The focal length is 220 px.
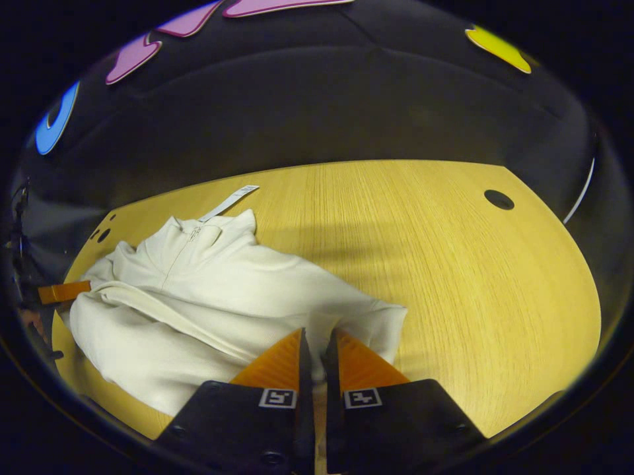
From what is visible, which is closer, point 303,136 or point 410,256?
point 410,256

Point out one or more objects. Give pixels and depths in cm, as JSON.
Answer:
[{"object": "garment", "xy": [211, 297], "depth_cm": 16.7}, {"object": "table", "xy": [475, 284], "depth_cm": 15.5}]

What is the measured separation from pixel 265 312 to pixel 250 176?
28.5cm

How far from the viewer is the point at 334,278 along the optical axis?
0.175 metres

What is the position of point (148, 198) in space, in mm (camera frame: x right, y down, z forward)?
(-399, -109, 377)

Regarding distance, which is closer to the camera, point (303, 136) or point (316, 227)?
point (316, 227)

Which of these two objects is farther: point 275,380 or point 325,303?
point 325,303

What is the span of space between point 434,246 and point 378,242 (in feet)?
0.195

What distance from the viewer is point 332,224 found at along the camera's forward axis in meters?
0.234

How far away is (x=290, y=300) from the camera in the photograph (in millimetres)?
160

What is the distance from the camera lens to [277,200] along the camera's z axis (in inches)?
11.15

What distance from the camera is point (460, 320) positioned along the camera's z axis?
0.443 feet

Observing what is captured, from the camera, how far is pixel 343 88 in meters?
0.219

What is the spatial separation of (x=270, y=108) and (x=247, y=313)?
0.957 ft

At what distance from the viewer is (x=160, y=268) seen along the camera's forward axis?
192mm

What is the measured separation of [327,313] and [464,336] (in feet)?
0.389

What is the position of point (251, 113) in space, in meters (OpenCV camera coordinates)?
(-0.094, -0.205, 0.247)

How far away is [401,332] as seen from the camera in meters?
0.140
